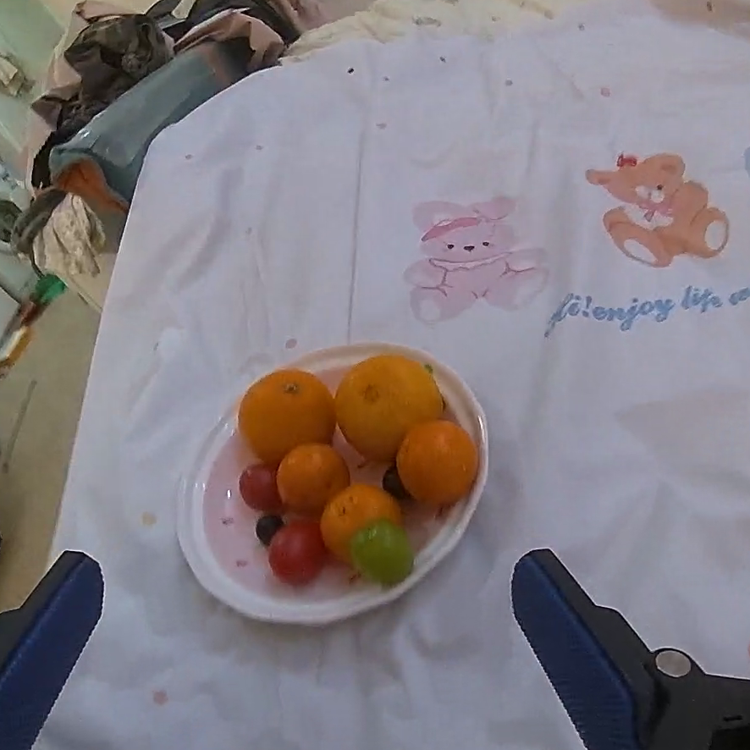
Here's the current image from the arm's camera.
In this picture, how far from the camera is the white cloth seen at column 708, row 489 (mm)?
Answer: 199 mm
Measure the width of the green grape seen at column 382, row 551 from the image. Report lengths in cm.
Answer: 3.0 cm
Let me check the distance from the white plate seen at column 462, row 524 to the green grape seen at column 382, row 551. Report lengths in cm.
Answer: 4.2 cm
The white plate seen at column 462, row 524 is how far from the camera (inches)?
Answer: 9.6 in
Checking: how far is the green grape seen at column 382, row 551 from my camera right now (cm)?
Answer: 24.0 cm
